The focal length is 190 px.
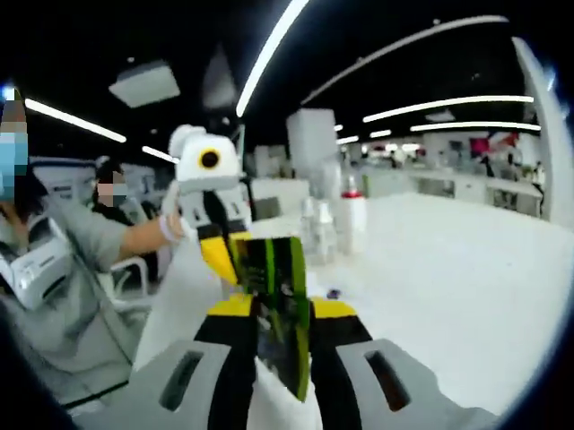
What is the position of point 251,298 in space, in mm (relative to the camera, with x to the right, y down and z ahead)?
(-19, 49, 102)

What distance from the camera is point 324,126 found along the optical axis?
390.4cm

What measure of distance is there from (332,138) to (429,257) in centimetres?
416.2

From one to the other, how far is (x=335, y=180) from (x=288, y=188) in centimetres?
175.0

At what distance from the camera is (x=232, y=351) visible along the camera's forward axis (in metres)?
0.06

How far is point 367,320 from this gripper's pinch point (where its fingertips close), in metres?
0.14

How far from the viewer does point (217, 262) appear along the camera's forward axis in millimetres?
157

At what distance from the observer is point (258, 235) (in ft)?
1.88

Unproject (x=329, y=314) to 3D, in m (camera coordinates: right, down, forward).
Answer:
(0.021, 0.048, 0.080)

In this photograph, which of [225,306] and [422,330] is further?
[422,330]

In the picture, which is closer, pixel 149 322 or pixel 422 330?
pixel 422 330

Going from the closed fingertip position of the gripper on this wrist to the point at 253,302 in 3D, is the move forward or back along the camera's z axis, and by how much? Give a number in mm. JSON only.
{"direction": "back", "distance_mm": 28}

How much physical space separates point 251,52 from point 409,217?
9.036 ft

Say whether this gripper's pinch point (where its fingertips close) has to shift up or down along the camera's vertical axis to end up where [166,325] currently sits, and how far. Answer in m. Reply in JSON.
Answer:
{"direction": "down", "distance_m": 0.109}

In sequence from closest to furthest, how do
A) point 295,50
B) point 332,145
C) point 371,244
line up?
point 371,244 → point 295,50 → point 332,145

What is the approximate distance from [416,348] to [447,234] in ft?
1.23

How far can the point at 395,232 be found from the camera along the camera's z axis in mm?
440

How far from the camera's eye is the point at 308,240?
1.296 ft

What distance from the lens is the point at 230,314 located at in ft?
0.28

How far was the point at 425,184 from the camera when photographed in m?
2.10

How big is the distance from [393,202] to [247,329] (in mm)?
847

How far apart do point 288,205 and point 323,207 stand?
5.869 feet

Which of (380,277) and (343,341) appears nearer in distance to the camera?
(343,341)

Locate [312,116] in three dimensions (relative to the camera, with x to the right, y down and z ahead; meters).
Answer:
(0.621, -2.185, 3.836)

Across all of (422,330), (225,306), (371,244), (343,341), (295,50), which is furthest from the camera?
(295,50)

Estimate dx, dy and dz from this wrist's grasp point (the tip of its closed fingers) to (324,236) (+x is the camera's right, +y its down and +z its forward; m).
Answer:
(0.059, -0.017, 0.208)

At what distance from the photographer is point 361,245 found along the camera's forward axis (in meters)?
0.36
